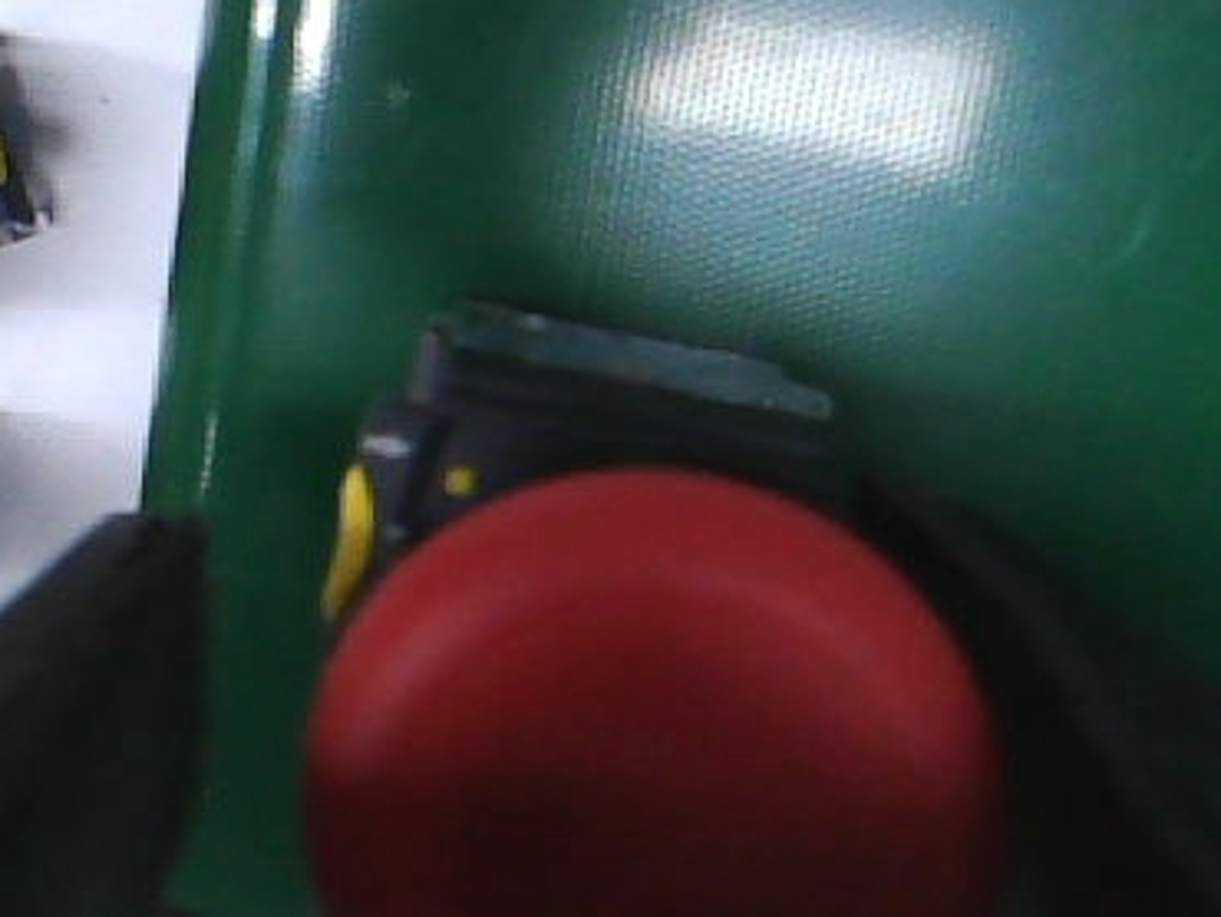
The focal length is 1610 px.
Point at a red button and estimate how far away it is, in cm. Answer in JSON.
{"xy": [655, 796], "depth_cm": 9.6}
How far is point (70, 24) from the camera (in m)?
0.227
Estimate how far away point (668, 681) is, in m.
0.096
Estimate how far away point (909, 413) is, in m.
0.161
